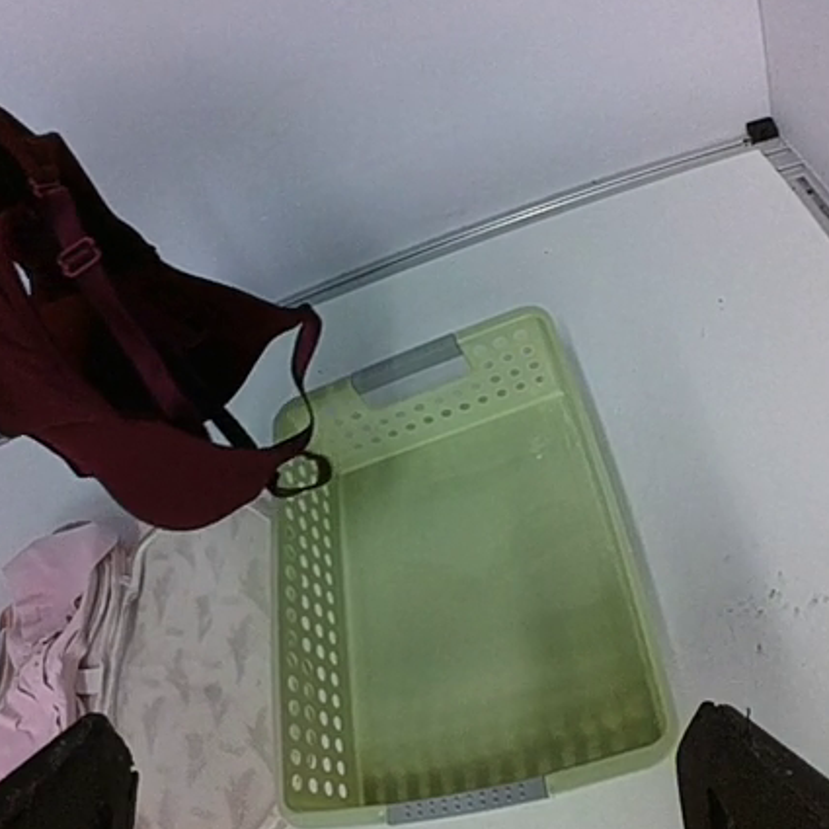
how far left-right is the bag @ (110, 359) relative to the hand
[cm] 12.3 cm to the left
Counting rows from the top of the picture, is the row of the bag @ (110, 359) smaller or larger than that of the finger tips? smaller
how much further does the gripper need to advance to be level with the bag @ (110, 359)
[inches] 7.2 in
